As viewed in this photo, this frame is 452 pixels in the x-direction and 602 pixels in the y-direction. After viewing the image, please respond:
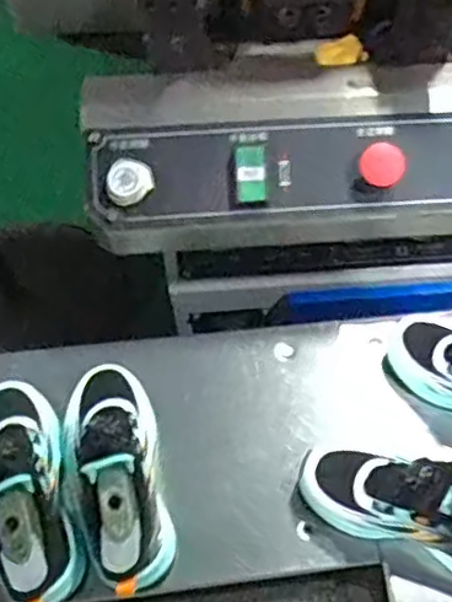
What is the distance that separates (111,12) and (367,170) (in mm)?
280

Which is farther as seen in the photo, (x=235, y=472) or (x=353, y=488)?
(x=235, y=472)

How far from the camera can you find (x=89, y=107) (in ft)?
2.218

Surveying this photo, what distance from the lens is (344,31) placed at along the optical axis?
2.236 feet

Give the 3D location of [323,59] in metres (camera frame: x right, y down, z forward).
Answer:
(0.096, -0.237, 0.704)

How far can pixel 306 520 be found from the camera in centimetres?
67.0

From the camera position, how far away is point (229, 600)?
2.173 ft

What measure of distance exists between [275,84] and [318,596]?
18.51 inches

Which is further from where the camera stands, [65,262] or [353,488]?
[65,262]

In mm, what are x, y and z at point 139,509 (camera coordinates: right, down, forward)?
(-66, 163, 600)

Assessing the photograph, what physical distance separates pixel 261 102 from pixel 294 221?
0.115 meters

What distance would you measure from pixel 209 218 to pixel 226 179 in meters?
0.038

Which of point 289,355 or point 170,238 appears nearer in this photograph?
point 170,238

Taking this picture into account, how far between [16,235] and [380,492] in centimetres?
108.2

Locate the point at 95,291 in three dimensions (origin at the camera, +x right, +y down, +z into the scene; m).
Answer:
(-0.269, -0.021, 1.576)

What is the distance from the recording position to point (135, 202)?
0.667 metres

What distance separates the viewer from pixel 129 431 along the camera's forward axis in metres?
0.640

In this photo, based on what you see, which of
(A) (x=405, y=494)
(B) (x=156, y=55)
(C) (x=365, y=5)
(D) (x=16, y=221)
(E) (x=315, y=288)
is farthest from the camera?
(D) (x=16, y=221)

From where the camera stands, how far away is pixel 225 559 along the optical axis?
659 millimetres

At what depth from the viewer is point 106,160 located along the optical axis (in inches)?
26.65

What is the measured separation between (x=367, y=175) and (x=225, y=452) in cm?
29.1

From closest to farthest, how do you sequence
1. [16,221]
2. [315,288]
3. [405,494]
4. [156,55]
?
1. [405,494]
2. [156,55]
3. [315,288]
4. [16,221]

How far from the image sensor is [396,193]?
660mm
